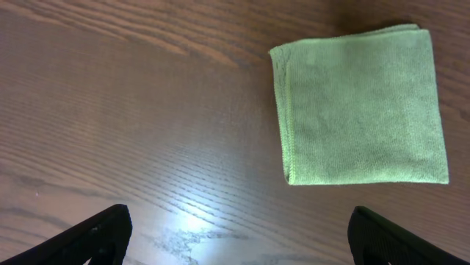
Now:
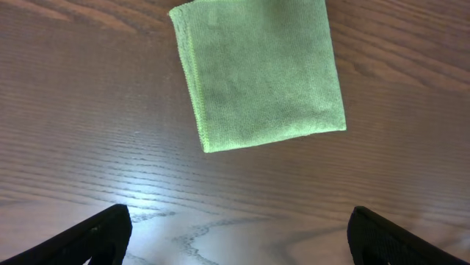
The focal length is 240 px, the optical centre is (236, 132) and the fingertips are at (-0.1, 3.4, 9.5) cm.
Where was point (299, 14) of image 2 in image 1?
[402, 57]
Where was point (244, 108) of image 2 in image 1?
[332, 146]
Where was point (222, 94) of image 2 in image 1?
[312, 130]
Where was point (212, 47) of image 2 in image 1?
[308, 85]
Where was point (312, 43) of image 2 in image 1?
[414, 87]
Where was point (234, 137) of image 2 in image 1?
[320, 174]
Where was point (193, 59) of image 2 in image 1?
[288, 94]
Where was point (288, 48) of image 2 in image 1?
[385, 91]
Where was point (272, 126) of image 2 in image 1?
[362, 169]
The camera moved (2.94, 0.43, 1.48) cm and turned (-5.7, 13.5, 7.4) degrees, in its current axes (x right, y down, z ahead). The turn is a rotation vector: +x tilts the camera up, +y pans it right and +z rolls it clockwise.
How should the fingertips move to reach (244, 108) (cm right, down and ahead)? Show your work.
Same point in image 1: (332, 146)
Lens distortion: small
With the camera's turn undone = (332, 146) rotated by (5.7, -13.5, -7.4) degrees = (271, 114)
Disparity in x = 271 - 244 = 27 px
Pixels from centre = 271 - 236 = 35 px
Depth = (focal length * move right - pixels from centre * move ahead) / disparity = (240 * 2.94 - 35 * 1.48) / 27 = (705.6 - 51.8) / 27 = 653.8 / 27 = 24.2 cm
Right of the camera = (x - centre x) * depth / focal length = (244 - 236) * 24.2 / 240 = 0.8 cm
Down from the camera = (y - centre y) * depth / focal length = (108 - 132) * 24.2 / 240 = -2.4 cm
Offset = (right, down, depth) - fingertips = (0.8, -2.4, 24.2) - (-0.1, 3.4, 9.5) = (0.9, -5.8, 14.7) cm
Between the fingers? no
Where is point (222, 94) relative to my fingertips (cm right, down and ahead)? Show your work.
Same point in image 1: (312, 130)
Lens distortion: small
With the camera's turn undone = (312, 130) rotated by (5.7, -13.5, -7.4) degrees = (251, 101)
Disparity in x = 251 - 222 = 29 px
Pixels from centre = 251 - 236 = 15 px
Depth = (focal length * move right - pixels from centre * move ahead) / disparity = (240 * 2.94 - 15 * 1.48) / 29 = (705.6 - 22.2) / 29 = 683.4 / 29 = 23.6 cm
Right of the camera = (x - centre x) * depth / focal length = (222 - 236) * 23.6 / 240 = -1.4 cm
Down from the camera = (y - centre y) * depth / focal length = (94 - 132) * 23.6 / 240 = -3.7 cm
Offset = (right, down, depth) - fingertips = (-1.4, -3.7, 23.6) - (-0.1, 3.4, 9.5) = (-1.3, -7.1, 14.1) cm
Between the fingers? no
